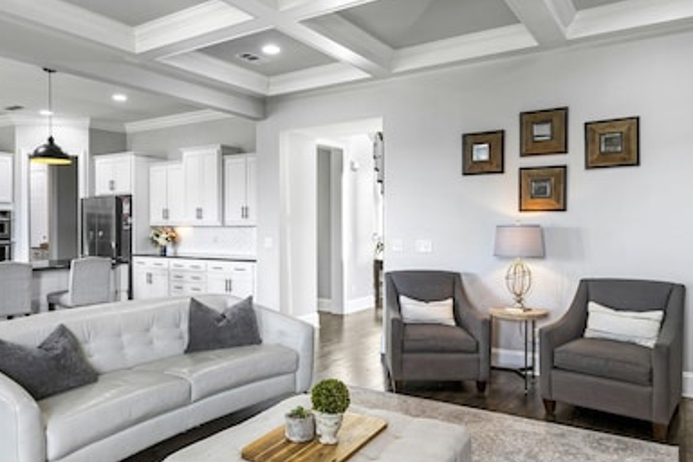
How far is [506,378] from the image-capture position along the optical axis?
16.2 feet

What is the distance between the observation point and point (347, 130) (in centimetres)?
667

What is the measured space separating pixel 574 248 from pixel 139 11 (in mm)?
3968

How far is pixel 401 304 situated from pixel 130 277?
15.9 ft

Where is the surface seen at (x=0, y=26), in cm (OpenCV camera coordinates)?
(-251, -147, 413)

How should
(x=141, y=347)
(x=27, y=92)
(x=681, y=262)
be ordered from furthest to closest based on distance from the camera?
1. (x=27, y=92)
2. (x=681, y=262)
3. (x=141, y=347)

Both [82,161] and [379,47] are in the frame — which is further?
[82,161]

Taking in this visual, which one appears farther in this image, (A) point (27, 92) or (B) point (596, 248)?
(A) point (27, 92)

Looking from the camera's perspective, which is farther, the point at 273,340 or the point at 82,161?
the point at 82,161

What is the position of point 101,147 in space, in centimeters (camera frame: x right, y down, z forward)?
(-380, -128, 880)

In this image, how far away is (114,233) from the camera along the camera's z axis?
8.05 metres

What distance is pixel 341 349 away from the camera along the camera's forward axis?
6132 mm

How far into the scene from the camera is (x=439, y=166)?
5565 mm

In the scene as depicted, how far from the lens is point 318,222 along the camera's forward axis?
28.2 feet

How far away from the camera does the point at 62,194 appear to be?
340 inches

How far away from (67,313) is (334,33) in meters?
2.88

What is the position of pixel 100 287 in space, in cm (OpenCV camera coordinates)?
(-249, 58, 564)

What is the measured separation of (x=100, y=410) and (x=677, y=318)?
3780 millimetres

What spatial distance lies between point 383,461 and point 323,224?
21.8 feet

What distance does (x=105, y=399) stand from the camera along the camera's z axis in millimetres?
2713

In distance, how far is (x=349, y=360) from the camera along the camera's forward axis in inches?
221

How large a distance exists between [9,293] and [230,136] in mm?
3734

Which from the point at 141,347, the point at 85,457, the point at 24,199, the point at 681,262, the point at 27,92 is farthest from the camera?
the point at 24,199
